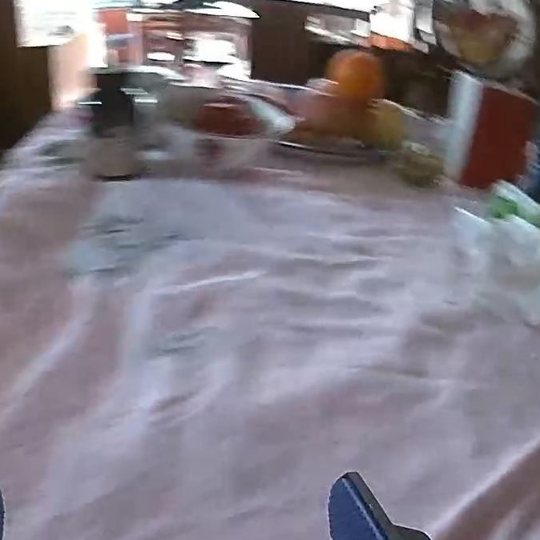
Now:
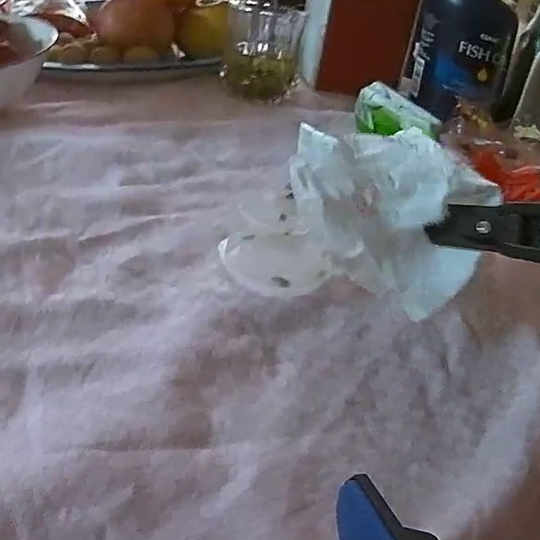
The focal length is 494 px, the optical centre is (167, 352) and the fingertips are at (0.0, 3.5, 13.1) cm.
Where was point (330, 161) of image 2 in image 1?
[492, 234]
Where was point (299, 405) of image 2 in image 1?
[469, 365]
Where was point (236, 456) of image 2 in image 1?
[441, 385]
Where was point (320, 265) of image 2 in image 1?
[471, 296]
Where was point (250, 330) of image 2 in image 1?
[439, 325]
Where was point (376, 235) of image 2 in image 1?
[513, 280]
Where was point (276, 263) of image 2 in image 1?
[445, 293]
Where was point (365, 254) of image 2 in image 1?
[501, 287]
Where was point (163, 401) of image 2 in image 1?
[399, 353]
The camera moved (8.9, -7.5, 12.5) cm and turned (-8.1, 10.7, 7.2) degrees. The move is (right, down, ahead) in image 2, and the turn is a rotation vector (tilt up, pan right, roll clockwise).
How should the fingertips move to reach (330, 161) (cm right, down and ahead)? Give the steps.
In image 1: (492, 234)
Lens distortion: too large to triangulate
Estimated depth ≈ 18.8 cm
Right of the camera ≈ 6.8 cm
Down from the camera ≈ -8.0 cm
Offset = (right, down, depth) - fingertips = (6.8, -8.0, 18.8) - (0.0, 3.5, 13.1) = (6.8, -11.5, 5.7) cm
Between the fingers? no
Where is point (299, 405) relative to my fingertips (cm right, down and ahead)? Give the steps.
In image 1: (469, 365)
Lens distortion: significant, but it mostly cancels in the depth
Corrected for the turn = (469, 365) rotated by (8.1, -10.7, -7.2) degrees = (352, 267)
Disparity in y = 267 - 405 = -138 px
Pixels from centre = 267 - 352 = -85 px
Depth = (focal length × move down - pixels from centre × move ahead) / disparity = (494 × (-7.5) - (-85) × 12.5) / (-138) = (-3705 - (-1062.5)) / (-138) = -2642.5 / (-138) = 19.1 cm
Right of the camera ≈ 5.3 cm
Down from the camera ≈ 2.1 cm
Offset = (right, down, depth) - fingertips = (5.3, 2.1, 19.1) - (0.0, 3.5, 13.1) = (5.3, -1.4, 6.0) cm
Between the fingers? no
